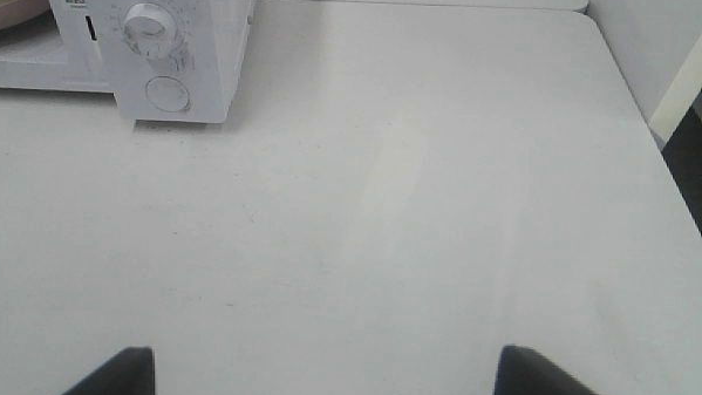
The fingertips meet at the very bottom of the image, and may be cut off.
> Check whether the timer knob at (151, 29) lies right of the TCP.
no
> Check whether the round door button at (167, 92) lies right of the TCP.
no
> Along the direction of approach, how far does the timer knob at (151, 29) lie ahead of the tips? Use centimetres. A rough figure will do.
36cm in the pointing direction.
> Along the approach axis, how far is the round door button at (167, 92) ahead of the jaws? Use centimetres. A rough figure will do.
About 40cm, forward only.
